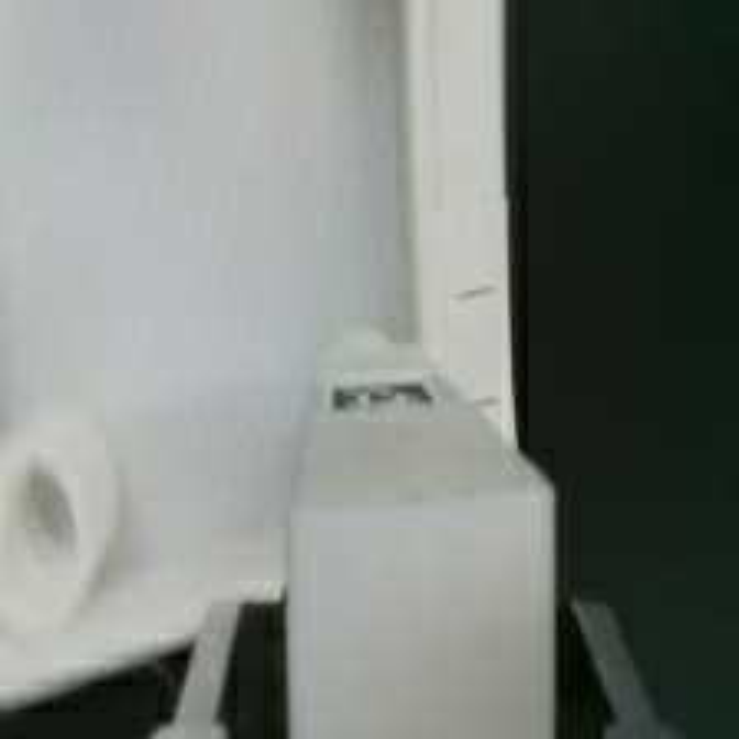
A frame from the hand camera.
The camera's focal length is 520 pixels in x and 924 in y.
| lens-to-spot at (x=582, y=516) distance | 20 cm |
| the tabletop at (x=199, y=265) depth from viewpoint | 18 cm |
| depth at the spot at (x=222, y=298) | 18 cm |
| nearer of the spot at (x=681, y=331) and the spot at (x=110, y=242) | The spot at (x=110, y=242) |
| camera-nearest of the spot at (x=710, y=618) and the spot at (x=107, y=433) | The spot at (x=107, y=433) |
